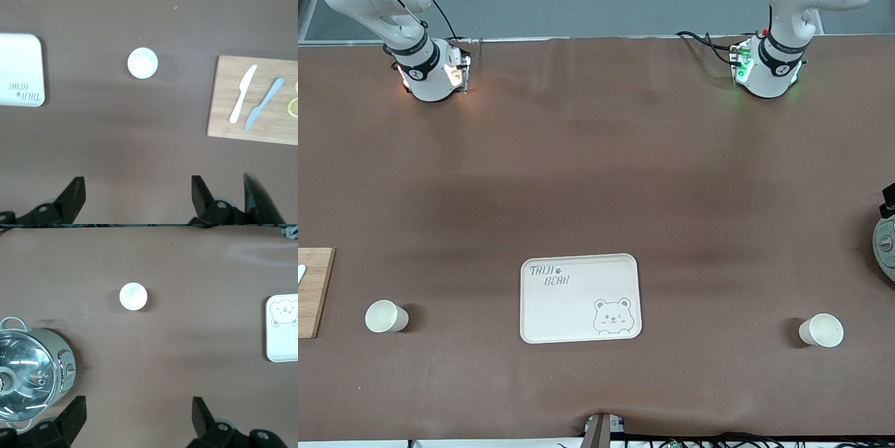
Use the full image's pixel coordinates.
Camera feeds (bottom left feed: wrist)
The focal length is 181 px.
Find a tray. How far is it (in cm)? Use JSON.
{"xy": [281, 328], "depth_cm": 59.4}
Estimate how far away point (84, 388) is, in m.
0.607
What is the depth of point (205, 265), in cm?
58.2
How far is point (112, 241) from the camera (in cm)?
57.3
